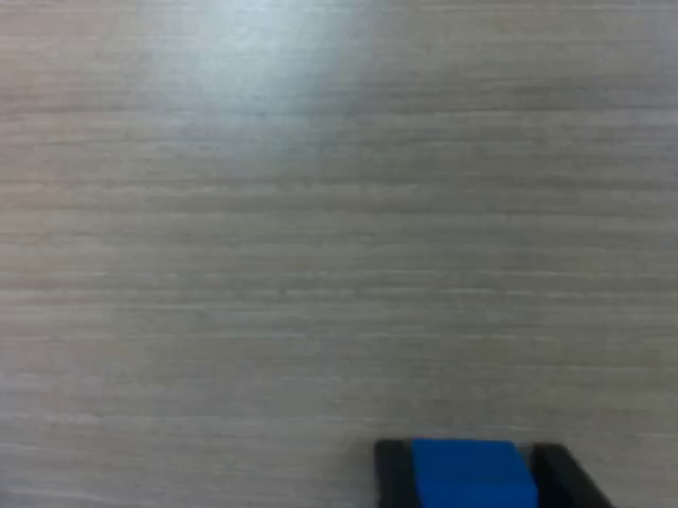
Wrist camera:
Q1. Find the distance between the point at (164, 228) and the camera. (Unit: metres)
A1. ~0.165 metres

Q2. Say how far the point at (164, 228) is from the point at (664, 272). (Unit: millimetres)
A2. ~121 millimetres

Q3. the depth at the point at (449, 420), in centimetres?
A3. ~16.2 centimetres

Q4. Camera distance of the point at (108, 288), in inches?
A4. ~6.6 inches

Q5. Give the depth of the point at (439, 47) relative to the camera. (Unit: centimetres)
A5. ~15.2 centimetres

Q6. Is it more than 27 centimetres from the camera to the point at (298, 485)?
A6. no

